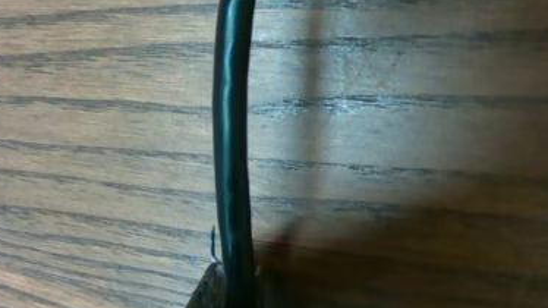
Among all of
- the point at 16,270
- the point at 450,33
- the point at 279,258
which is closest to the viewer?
the point at 450,33

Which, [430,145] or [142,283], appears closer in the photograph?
[430,145]

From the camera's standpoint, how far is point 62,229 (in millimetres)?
114

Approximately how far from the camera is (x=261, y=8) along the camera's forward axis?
0.086 metres

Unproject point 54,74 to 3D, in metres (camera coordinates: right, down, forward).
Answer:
(-0.049, -0.018, 0.103)

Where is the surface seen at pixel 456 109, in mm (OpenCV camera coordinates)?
(31, -8, 80)

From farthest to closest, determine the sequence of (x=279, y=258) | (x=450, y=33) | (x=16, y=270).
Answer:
(x=16, y=270)
(x=279, y=258)
(x=450, y=33)

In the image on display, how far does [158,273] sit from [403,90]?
0.066 meters

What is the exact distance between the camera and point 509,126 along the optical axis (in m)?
0.079

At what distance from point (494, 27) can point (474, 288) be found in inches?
1.79

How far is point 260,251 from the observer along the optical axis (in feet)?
0.324

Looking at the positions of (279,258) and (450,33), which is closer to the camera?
(450,33)

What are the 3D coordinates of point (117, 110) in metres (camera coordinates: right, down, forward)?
(-0.033, -0.009, 0.100)

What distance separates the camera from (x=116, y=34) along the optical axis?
3.77 inches

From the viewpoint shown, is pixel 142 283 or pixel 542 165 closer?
pixel 542 165

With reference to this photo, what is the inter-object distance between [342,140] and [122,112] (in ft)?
0.154

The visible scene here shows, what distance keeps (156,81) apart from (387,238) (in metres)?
0.055

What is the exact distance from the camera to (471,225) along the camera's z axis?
0.278 ft

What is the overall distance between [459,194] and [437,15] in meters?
0.031

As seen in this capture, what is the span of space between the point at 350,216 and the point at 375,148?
14mm

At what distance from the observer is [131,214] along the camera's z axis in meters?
0.106

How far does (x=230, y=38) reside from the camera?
0.071m

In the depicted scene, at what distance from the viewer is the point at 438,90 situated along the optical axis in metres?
0.081
